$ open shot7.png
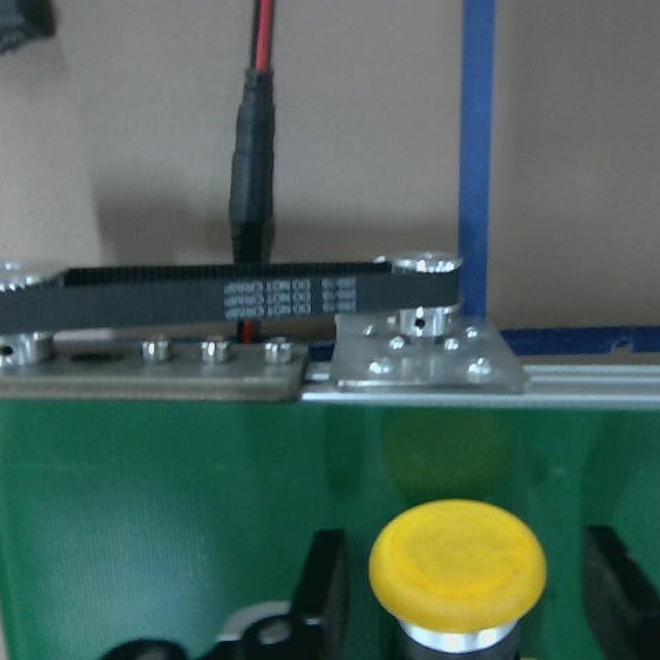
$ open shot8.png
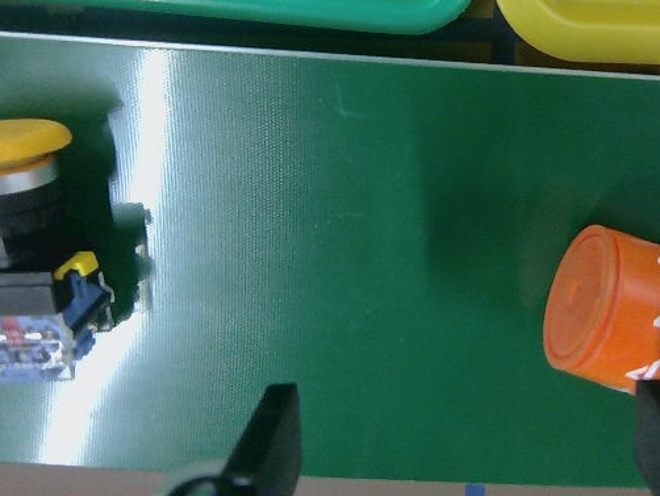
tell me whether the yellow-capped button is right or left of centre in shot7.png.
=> Right
